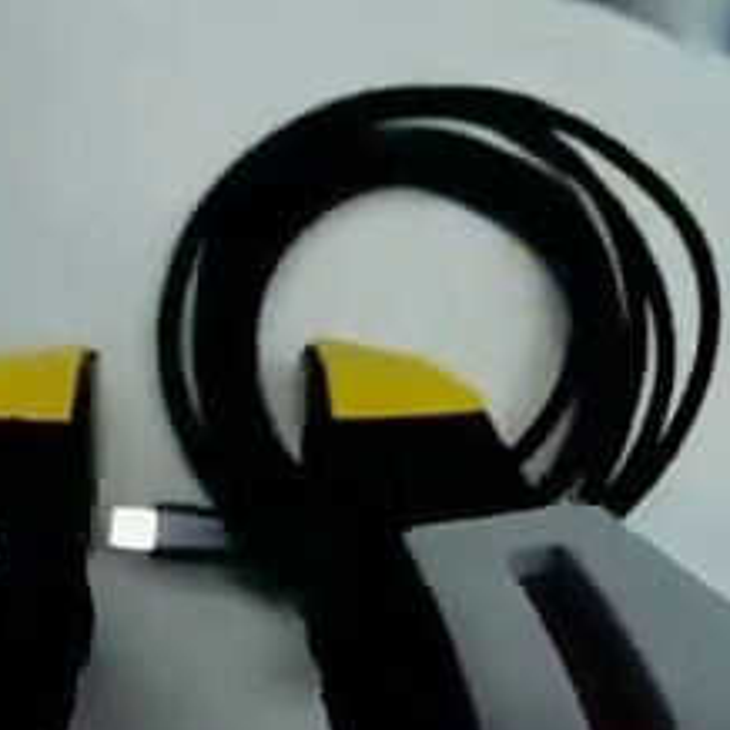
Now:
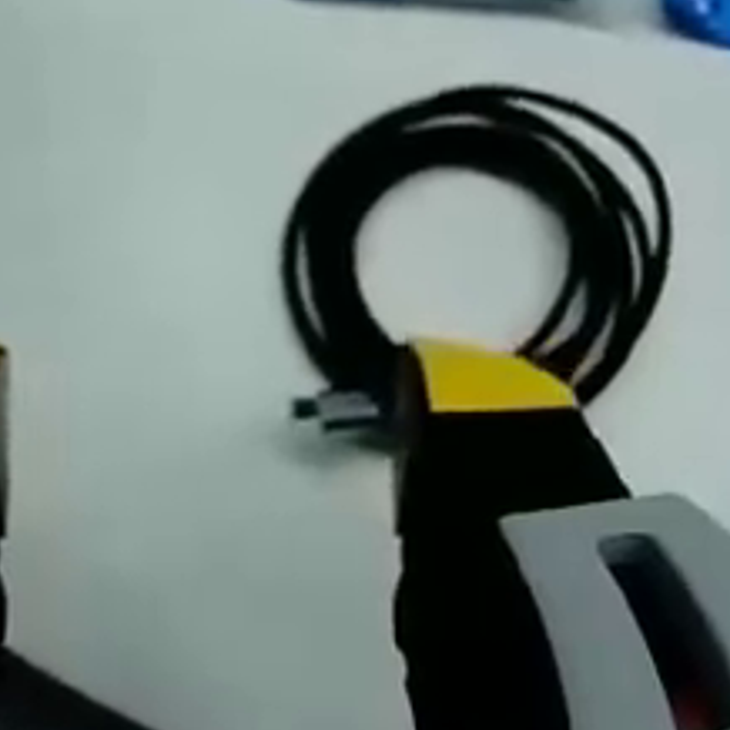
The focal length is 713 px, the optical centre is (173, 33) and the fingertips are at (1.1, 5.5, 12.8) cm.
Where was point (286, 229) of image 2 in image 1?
[182, 236]
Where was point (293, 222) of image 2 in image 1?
[193, 229]
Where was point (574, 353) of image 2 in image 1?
[560, 480]
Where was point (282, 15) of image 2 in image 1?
out of view
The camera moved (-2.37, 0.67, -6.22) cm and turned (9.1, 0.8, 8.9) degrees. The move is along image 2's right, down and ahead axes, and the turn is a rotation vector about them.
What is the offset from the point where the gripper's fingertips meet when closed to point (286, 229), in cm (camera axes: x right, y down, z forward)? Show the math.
Same point in image 1: (182, 236)
Lens distortion: small
Without the rotation = (182, 236) rotated by (-9.1, -0.8, -8.9) degrees = (215, 361)
Parallax in y = 361 − 229 = 132 px
Pixels from centre = 361 − 33 = 328 px
Depth = (focal length × move down − pixels from centre × move ahead) / parallax = (713 × 0.67 − 328 × (-6.22)) / 132 = (477.71 − (-2040.16)) / 132 = 2517.87 / 132 = 19.1 cm
Right of the camera ≈ 3.1 cm
Down from the camera ≈ 5.4 cm
Offset = (right, down, depth) − fingertips = (3.1, 5.4, 19.1) − (1.1, 5.5, 12.8) = (2.0, -0.1, 6.3) cm
If I closed now, would that point be between the fingertips? no
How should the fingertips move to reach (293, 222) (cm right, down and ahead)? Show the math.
Same point in image 1: (193, 229)
Lens distortion: small
Without the rotation = (193, 229) rotated by (-9.1, -0.8, -8.9) degrees = (225, 352)
Parallax in y = 352 − 222 = 130 px
Pixels from centre = 352 − 33 = 319 px
Depth = (focal length × move down − pixels from centre × move ahead) / parallax = (713 × 0.67 − 319 × (-6.22)) / 130 = (477.71 − (-1984.18)) / 130 = 2461.89 / 130 = 18.9 cm
Right of the camera ≈ 3.3 cm
Down from the camera ≈ 5.2 cm
Offset = (right, down, depth) − fingertips = (3.3, 5.2, 18.9) − (1.1, 5.5, 12.8) = (2.2, -0.3, 6.1) cm
If I closed now, would that point be between the fingertips? no
